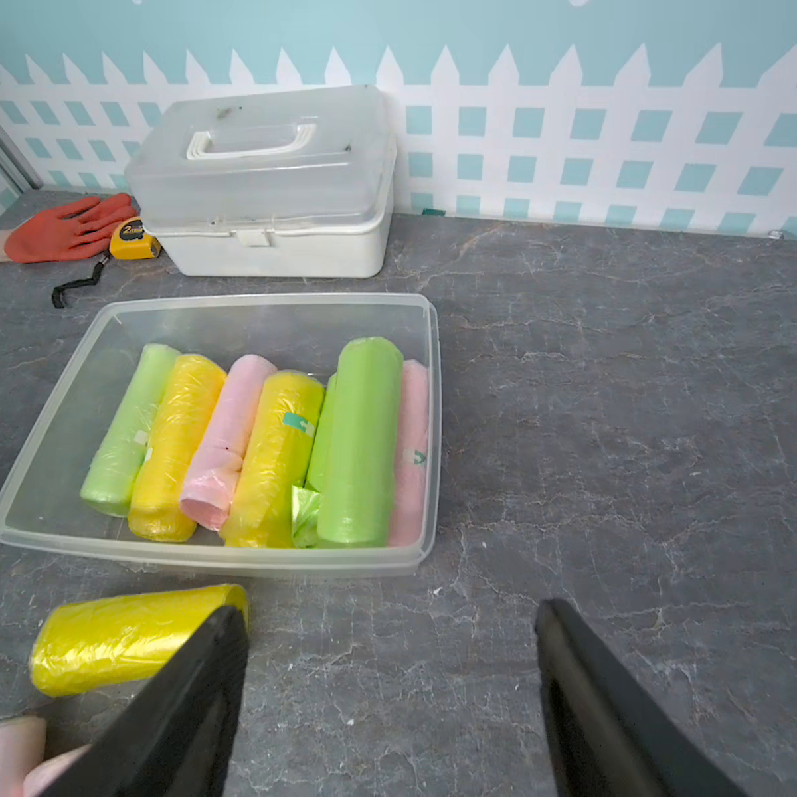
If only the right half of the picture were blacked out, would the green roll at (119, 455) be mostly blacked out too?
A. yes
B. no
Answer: B.
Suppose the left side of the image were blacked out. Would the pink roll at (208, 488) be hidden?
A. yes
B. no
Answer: A.
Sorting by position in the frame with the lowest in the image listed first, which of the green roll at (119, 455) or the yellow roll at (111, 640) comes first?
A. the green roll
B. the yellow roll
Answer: B.
